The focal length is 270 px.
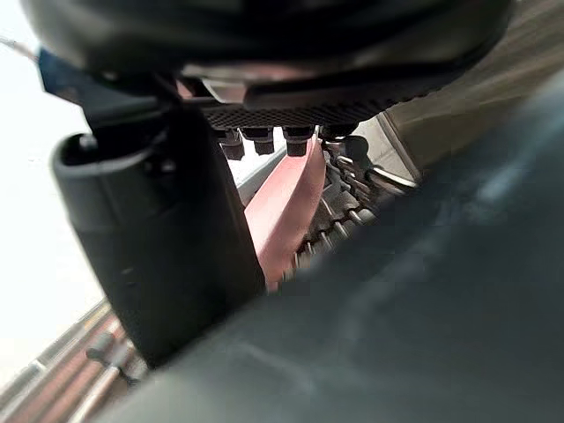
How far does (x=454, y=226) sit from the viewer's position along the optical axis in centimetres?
8.2

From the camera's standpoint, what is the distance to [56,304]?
21.72 inches

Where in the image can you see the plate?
(287, 206)

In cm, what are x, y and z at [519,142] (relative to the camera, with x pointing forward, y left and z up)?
(9.1, -8.1, 2.6)

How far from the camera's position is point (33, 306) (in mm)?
553

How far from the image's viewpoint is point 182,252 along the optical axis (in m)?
0.053

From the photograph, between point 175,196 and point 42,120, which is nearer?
point 175,196

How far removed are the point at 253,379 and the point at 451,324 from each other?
0.054 meters

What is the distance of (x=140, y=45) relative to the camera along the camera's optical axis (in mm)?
42

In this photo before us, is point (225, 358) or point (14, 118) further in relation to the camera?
point (14, 118)

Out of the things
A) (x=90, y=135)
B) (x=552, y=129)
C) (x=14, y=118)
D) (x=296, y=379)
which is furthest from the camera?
(x=14, y=118)

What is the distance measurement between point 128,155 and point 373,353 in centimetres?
7.2

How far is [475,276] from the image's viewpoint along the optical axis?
73 mm

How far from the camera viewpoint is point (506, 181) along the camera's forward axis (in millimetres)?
72

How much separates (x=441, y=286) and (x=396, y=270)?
0.014 m

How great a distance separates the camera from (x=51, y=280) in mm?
536

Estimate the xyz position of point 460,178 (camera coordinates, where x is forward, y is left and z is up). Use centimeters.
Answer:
(8.2, -5.4, 1.2)
